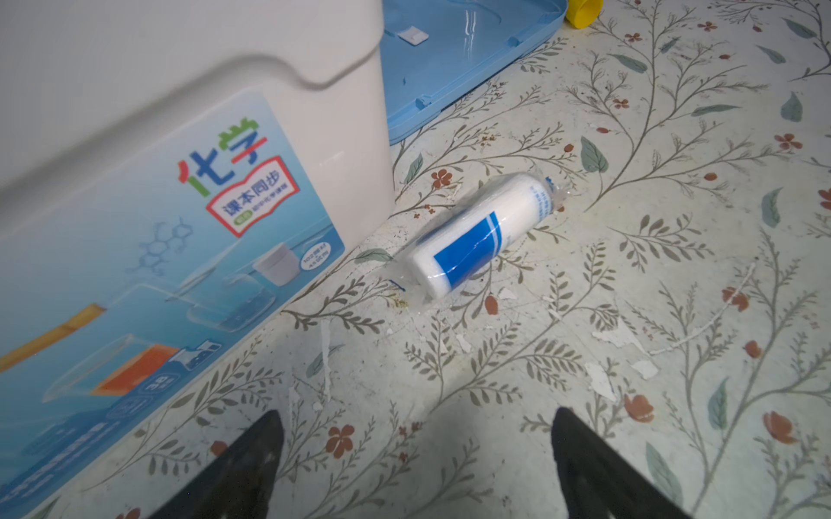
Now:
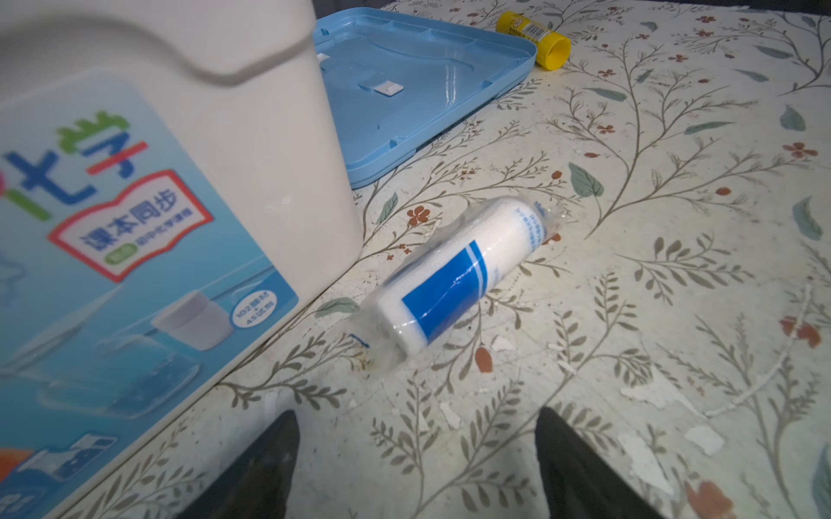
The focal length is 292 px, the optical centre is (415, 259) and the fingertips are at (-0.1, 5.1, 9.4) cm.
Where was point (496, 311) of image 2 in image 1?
[504, 268]
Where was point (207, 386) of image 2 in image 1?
[276, 312]
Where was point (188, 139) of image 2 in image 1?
[291, 132]
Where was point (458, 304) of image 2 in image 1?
[477, 262]
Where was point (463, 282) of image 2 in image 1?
[482, 245]
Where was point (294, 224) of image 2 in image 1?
[349, 191]
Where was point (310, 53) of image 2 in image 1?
[375, 53]
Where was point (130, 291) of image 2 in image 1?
[244, 243]
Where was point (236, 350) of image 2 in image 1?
[299, 286]
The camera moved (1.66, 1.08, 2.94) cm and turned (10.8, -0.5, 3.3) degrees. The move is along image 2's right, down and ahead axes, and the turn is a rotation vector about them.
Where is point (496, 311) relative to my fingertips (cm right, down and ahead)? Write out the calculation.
In image 1: (504, 268)
Lens distortion: small
Corrected for the turn = (504, 268) rotated by (-10.8, 0.5, -3.3) degrees = (511, 319)
Disparity in x = 511 − 496 = 15 px
Pixels from centre = 511 − 415 = 96 px
Depth = (focal length × move right − pixels from centre × move ahead) ÷ disparity = (292 × 1.66 − 96 × 2.94) ÷ 15 = (484.72 − 282.24) ÷ 15 = 202.48 ÷ 15 = 13.5 cm
Right of the camera ≈ 3.7 cm
Down from the camera ≈ 2.2 cm
Offset = (right, down, depth) − fingertips = (3.7, 2.2, 13.5) − (-0.1, 5.1, 9.4) = (3.8, -2.9, 4.1) cm
Between the fingers? no
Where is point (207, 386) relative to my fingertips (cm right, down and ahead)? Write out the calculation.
In image 1: (276, 312)
Lens distortion: small
Corrected for the turn = (276, 312) rotated by (-10.8, 0.5, -3.3) degrees = (276, 380)
Disparity in x = 276 − 207 = 69 px
Pixels from centre = 276 − 415 = -139 px
Depth = (focal length × move right − pixels from centre × move ahead) ÷ disparity = (292 × 1.66 − (-139) × 2.94) ÷ 69 = (484.72 − (-408.66)) ÷ 69 = 893.38 ÷ 69 = 12.9 cm
Right of the camera ≈ -9.2 cm
Down from the camera ≈ 5.3 cm
Offset = (right, down, depth) − fingertips = (-9.2, 5.3, 12.9) − (-0.1, 5.1, 9.4) = (-9.1, 0.2, 3.5) cm
Between the fingers? no
